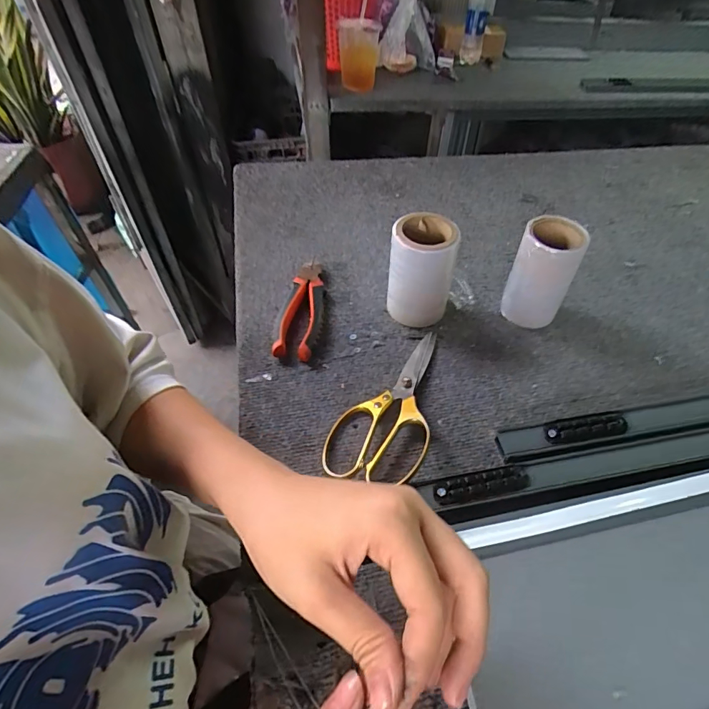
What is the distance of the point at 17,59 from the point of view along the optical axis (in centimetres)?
186.4

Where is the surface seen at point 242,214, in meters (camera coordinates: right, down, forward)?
(-0.145, -0.185, 0.619)

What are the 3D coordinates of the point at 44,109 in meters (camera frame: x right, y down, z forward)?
(-1.265, -1.007, 2.010)

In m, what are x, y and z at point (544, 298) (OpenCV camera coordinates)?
(0.203, -0.059, 0.458)

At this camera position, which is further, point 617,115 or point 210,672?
point 617,115

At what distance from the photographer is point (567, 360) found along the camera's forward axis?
1.484 feet

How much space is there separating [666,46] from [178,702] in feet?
6.681

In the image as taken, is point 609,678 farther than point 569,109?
No

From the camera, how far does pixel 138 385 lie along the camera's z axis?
33.6 centimetres

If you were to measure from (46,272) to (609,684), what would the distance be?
0.412m

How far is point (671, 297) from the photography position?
1.695ft

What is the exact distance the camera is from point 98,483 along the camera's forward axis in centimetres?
21.6

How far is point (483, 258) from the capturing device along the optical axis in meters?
0.560

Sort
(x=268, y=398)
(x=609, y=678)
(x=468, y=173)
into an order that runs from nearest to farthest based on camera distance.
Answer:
(x=609, y=678)
(x=268, y=398)
(x=468, y=173)

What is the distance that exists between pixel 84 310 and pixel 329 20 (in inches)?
47.63

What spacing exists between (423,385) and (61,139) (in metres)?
2.653

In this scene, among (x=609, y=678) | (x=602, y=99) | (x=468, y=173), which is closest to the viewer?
(x=609, y=678)

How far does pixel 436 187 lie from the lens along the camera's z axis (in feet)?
2.180

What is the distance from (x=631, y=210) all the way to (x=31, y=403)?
739 millimetres

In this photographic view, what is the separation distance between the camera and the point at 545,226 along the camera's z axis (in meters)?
0.442

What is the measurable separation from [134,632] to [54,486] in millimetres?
105

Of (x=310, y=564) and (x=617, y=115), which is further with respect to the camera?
(x=617, y=115)

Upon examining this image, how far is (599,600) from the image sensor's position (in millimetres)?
288
